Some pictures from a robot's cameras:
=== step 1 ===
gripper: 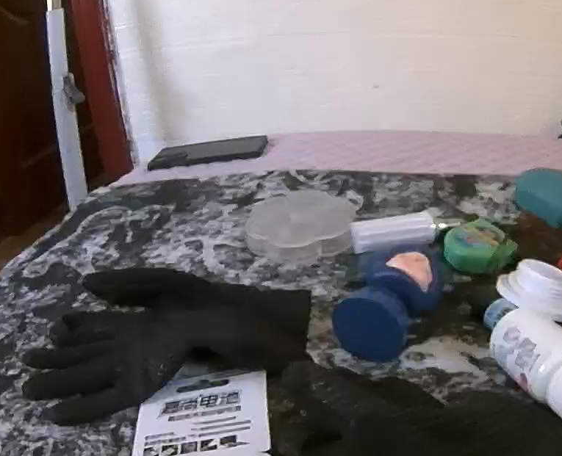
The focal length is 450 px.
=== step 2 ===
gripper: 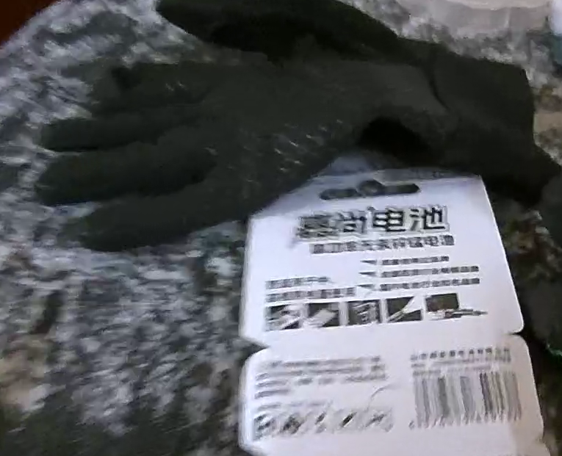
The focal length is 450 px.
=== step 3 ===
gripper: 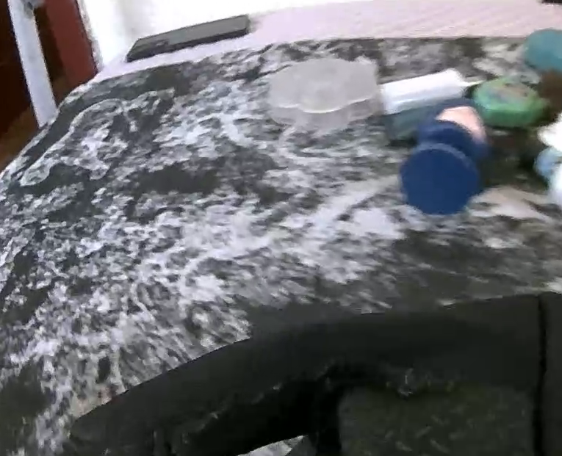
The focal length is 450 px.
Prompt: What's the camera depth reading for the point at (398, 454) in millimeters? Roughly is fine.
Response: roughly 79 mm

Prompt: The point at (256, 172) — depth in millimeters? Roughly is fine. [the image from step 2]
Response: roughly 158 mm

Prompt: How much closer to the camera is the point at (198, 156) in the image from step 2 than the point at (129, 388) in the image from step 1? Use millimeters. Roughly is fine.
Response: 197 mm

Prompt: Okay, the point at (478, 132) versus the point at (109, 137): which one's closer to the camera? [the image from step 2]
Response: the point at (478, 132)

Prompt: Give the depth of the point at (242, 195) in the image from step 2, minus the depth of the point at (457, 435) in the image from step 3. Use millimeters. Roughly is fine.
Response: 77 mm

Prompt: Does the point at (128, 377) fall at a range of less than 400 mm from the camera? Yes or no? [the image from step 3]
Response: yes

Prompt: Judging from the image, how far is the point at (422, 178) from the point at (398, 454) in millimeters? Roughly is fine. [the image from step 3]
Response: roughly 223 mm

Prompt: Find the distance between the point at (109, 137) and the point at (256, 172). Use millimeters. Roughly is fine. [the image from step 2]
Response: roughly 75 mm

